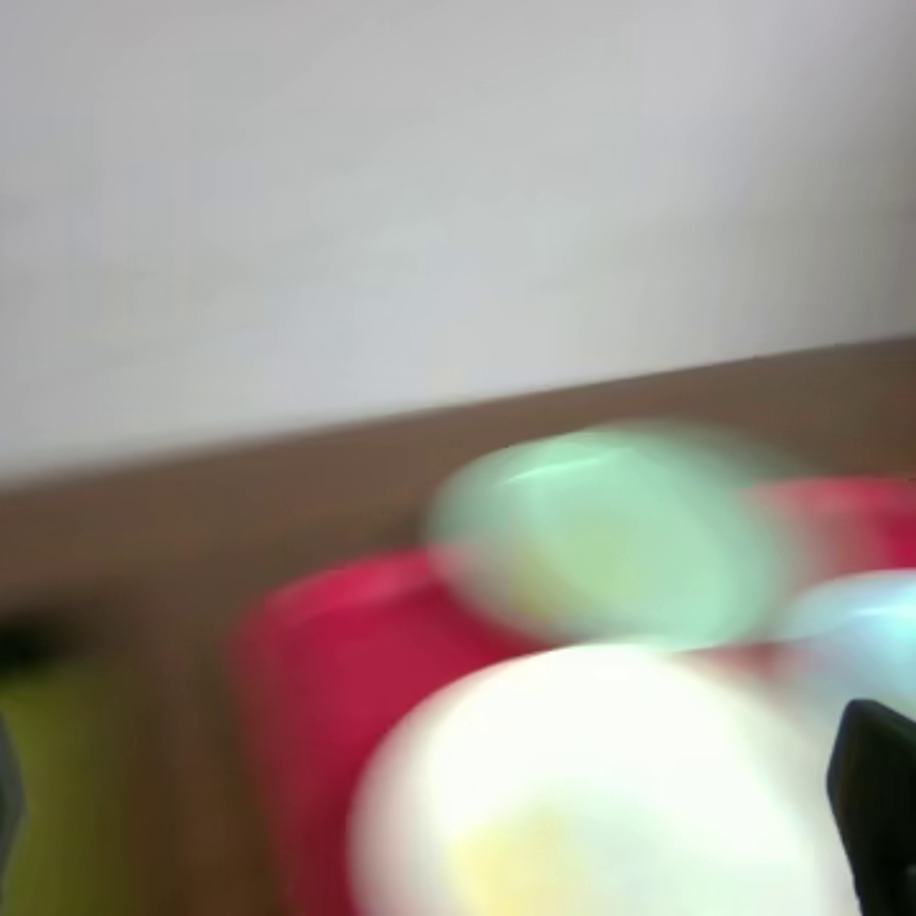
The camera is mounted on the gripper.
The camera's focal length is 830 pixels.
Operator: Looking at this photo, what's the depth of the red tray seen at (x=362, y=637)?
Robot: 0.40m.
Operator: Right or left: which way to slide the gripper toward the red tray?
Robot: Left.
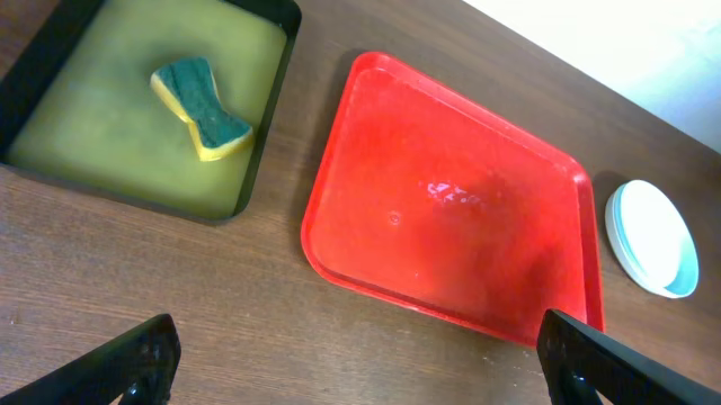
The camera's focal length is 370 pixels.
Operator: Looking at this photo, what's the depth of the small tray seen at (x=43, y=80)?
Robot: 0.30m.
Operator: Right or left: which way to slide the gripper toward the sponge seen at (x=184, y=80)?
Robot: Left.
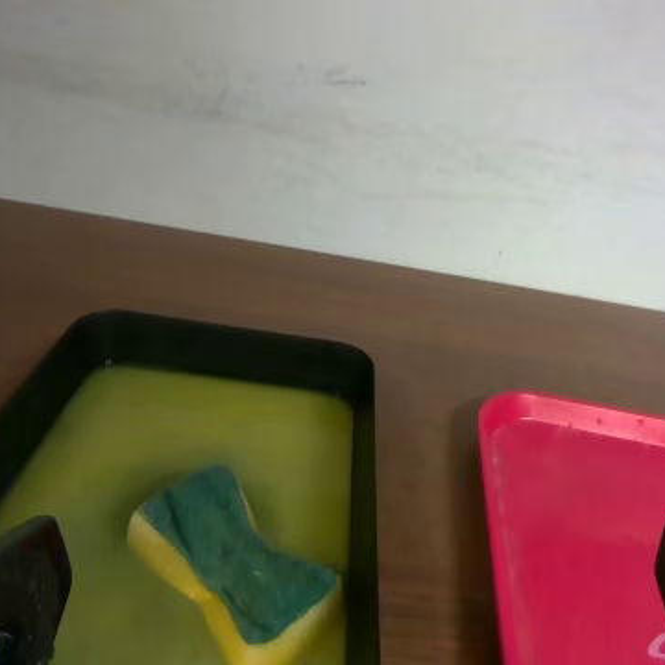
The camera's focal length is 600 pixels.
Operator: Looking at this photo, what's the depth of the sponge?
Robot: 0.25m.
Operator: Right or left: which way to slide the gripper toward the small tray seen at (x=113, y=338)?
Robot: Left.
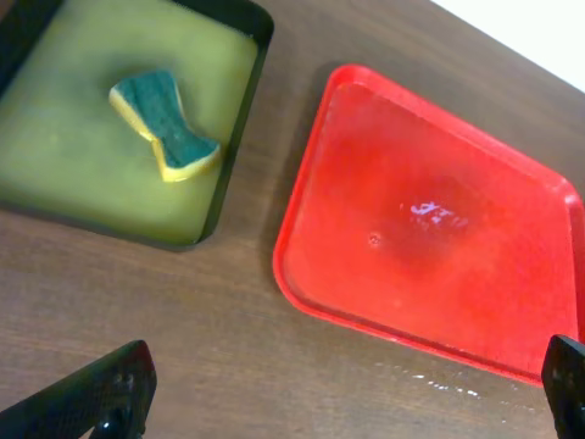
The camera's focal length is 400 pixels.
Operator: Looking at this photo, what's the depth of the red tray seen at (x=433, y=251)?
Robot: 0.44m.
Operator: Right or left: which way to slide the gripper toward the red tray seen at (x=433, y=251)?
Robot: Right.
